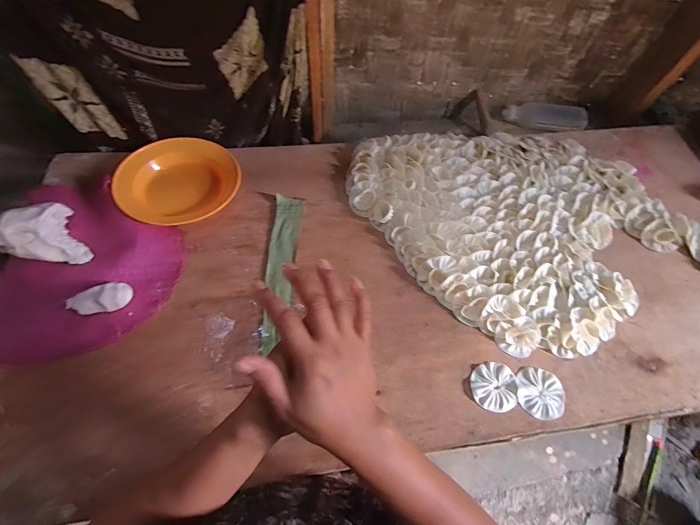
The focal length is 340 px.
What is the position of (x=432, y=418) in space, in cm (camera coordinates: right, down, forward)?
(12.8, 24.2, 51.7)

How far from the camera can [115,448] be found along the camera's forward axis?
47.3cm

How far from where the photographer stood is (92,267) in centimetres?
59.7

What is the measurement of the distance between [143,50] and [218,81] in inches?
4.85

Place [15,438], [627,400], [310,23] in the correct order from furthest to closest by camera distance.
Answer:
[310,23] > [627,400] > [15,438]

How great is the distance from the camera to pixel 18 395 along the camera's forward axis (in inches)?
19.31

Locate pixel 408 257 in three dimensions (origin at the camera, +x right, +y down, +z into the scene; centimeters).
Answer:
(11.1, -0.9, 64.4)

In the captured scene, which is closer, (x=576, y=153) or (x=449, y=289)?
(x=449, y=289)

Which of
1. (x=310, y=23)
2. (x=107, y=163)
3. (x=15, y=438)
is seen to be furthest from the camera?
(x=107, y=163)

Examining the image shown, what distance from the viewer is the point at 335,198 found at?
72.9 cm

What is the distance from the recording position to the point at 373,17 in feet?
2.50

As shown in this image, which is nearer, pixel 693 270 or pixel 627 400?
pixel 627 400

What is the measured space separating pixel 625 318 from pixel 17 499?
0.95 meters

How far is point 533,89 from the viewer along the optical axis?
955 millimetres

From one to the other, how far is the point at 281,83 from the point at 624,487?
71.71 inches

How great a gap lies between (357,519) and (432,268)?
1.281 ft

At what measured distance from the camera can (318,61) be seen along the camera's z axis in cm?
72.9

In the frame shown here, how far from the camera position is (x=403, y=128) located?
3.244 feet

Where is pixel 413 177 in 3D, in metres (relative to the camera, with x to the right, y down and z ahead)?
(0.131, -0.172, 0.708)

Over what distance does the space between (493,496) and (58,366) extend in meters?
1.42

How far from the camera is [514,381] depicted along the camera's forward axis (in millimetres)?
543

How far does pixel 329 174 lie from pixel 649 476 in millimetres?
1689
